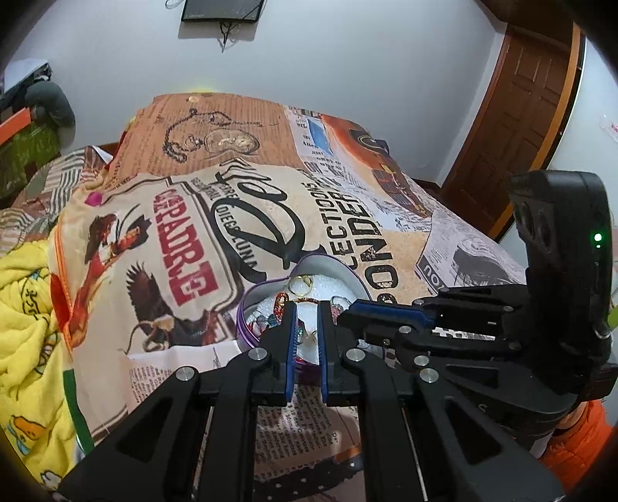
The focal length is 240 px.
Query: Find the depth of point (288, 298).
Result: 16.5 cm
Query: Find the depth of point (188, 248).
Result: 18.9 cm
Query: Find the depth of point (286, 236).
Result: 22.8 cm
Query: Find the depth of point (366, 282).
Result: 23.0 cm
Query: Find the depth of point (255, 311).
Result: 15.0 cm
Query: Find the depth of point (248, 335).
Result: 13.7 cm
